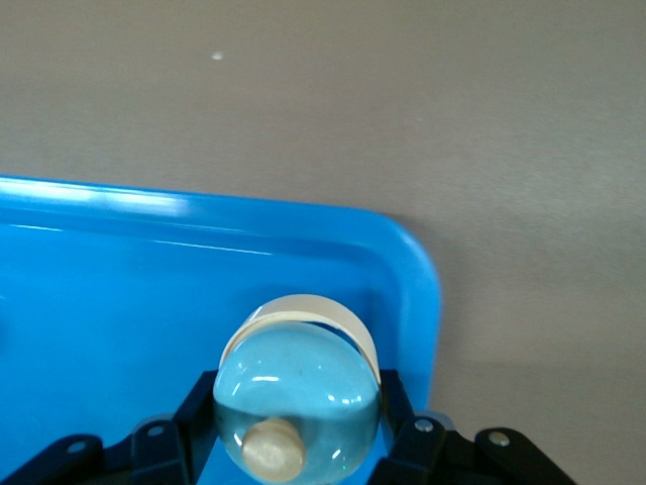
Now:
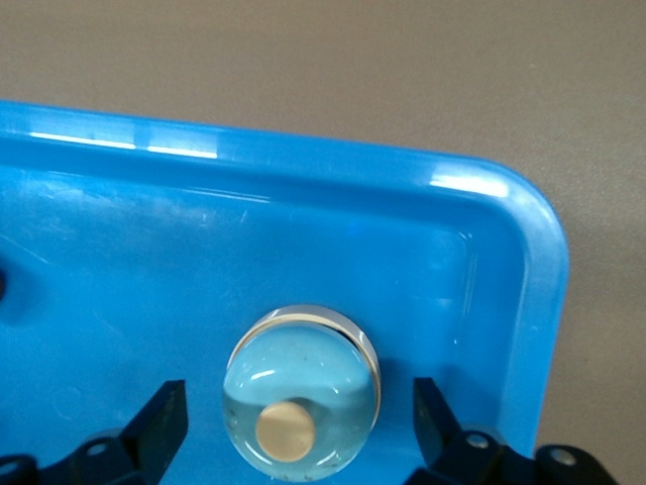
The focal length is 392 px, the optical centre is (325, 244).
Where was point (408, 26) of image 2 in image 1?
[310, 87]
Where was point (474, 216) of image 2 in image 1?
[365, 257]
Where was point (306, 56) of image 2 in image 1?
[224, 115]
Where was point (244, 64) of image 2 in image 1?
[171, 123]
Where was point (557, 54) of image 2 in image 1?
[440, 108]
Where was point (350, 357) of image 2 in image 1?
moved
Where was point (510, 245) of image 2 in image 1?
[393, 282]
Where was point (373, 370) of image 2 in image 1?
moved
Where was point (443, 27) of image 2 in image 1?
[341, 87]
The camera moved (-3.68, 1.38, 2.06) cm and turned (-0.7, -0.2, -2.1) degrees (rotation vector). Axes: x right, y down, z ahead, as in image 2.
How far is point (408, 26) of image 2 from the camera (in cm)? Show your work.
Same point in image 1: (310, 87)
Lens distortion: small
With the camera's turn undone = (310, 87) rotated by (0.7, 0.2, 2.1) degrees = (317, 81)
Disparity in x = 317 − 408 = -91 px
Pixels from centre = 317 − 325 = -8 px
Depth = (focal length × move right − pixels from centre × move ahead) / disparity = (392 × (-3.68) − (-8) × 2.06) / (-91) = (-1442.56 − (-16.48)) / (-91) = -1426.08 / (-91) = 15.7 cm
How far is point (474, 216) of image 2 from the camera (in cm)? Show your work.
Same point in image 1: (365, 257)
Lens distortion: small
With the camera's turn undone = (365, 257) rotated by (0.7, 0.2, 2.1) degrees = (366, 254)
Disparity in x = 366 − 474 = -108 px
Pixels from centre = 366 − 325 = 41 px
Depth = (focal length × move right − pixels from centre × move ahead) / disparity = (392 × (-3.68) − 41 × 2.06) / (-108) = (-1442.56 − 84.46) / (-108) = -1527.02 / (-108) = 14.1 cm
